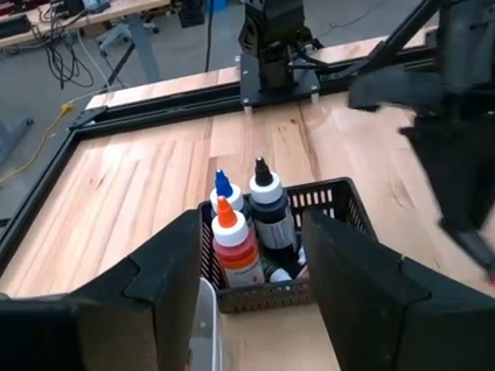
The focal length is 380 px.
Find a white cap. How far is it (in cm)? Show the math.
Location: (265, 194)
Opposite edges: (251, 191), (281, 185)
Apparent span = sqrt((281 - 251)^2 + (191 - 185)^2) = 31 px
Physical span: about 2.5 cm
Distance = focal length * physical span / apparent span = 380 * 2.5 / 31 = 30.6 cm
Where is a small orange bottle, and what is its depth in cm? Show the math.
Location: (234, 243)
Opposite edges: (214, 245), (255, 237)
Apparent span = sqrt((255 - 214)^2 + (245 - 237)^2) = 42 px
Physical span: about 3.3 cm
Distance = focal length * physical span / apparent span = 380 * 3.3 / 42 = 29.9 cm
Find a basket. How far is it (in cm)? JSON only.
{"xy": [329, 196], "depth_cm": 36.9}
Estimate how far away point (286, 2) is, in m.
0.53
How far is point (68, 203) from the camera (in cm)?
53.5
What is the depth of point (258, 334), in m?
0.32
